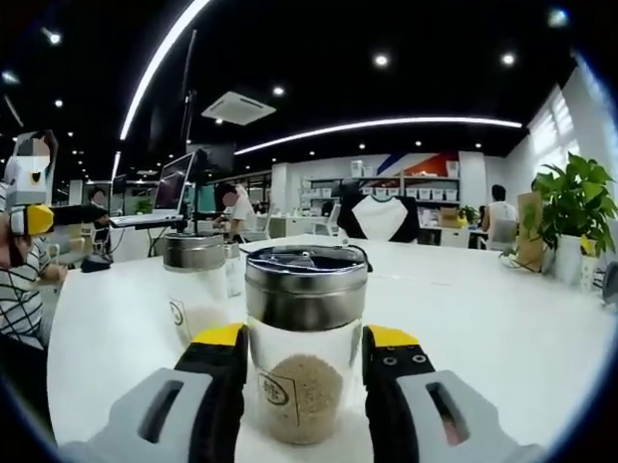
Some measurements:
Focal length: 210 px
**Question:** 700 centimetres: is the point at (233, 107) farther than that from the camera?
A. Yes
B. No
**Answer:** B. No

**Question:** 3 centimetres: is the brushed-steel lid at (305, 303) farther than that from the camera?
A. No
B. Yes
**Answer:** B. Yes

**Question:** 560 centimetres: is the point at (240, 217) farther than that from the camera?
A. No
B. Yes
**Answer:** A. No

